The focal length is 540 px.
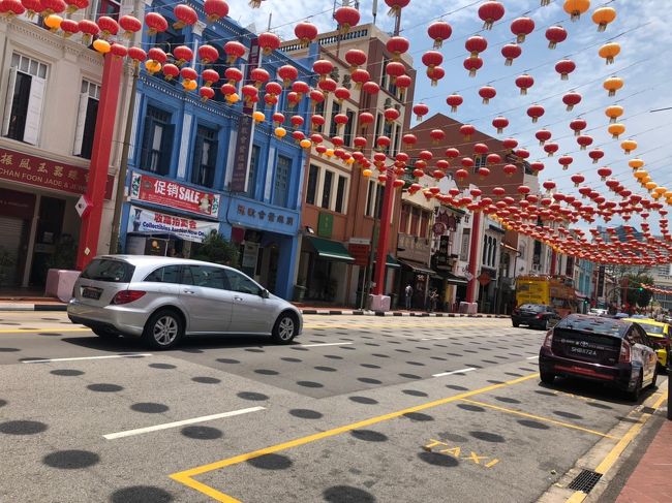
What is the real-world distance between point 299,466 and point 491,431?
122 inches

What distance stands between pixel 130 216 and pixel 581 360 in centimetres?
1620

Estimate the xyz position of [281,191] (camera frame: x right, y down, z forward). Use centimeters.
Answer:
(-291, -322, 2877)

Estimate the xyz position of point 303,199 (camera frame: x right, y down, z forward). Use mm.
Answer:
(-1807, -2868, 29750)

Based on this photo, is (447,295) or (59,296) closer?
(59,296)

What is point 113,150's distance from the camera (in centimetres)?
1945

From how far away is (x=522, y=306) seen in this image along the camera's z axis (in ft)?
103

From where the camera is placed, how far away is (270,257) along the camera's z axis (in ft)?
98.2

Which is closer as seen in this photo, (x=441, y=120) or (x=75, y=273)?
(x=75, y=273)

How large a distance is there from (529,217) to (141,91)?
1851 cm

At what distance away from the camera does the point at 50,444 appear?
4.48 meters

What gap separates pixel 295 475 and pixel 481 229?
1906 inches

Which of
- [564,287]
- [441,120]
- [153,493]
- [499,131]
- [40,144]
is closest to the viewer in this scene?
[153,493]

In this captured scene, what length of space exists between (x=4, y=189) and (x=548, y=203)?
68.9 ft

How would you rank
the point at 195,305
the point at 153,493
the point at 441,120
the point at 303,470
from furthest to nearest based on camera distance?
the point at 441,120 → the point at 195,305 → the point at 303,470 → the point at 153,493

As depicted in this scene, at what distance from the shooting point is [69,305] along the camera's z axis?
9.40 meters

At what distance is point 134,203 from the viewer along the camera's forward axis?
20.3 metres

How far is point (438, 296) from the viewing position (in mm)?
45219

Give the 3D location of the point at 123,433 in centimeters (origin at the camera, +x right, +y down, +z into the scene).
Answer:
(-196, 168, 495)

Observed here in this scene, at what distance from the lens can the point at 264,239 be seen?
96.4 ft

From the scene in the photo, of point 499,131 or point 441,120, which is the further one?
point 441,120

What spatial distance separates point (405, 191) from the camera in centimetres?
3825

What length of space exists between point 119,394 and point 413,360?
23.7 feet
